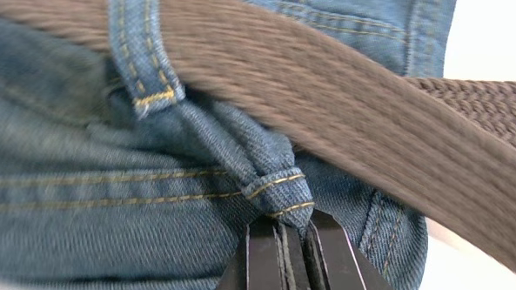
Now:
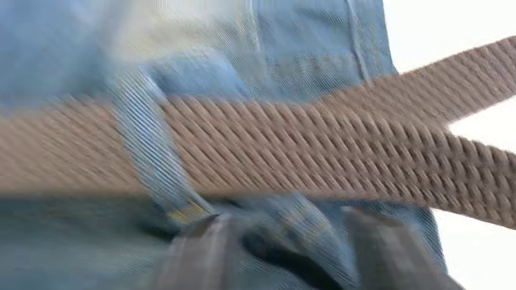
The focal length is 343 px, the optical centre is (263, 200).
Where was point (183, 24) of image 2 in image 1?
out of view
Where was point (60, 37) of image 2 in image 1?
out of view
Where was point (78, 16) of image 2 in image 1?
out of view
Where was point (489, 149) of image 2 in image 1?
out of view
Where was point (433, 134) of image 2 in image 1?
out of view
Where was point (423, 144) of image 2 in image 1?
out of view
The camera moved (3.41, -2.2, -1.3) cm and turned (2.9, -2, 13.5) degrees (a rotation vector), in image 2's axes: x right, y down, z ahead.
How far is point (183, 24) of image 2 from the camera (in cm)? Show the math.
In image 1: out of view, so can't triangulate
Depth ≈ 15.9 cm
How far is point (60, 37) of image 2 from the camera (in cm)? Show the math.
In image 1: out of view, so can't triangulate
Depth ≈ 16.2 cm
